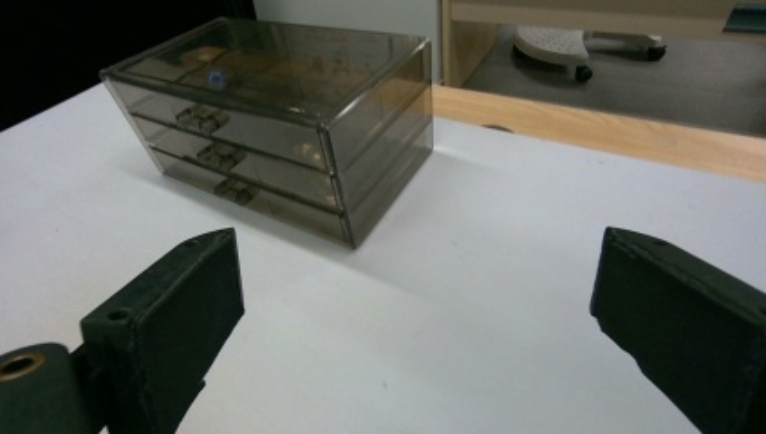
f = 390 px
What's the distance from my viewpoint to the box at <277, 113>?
0.233 metres, roughly.
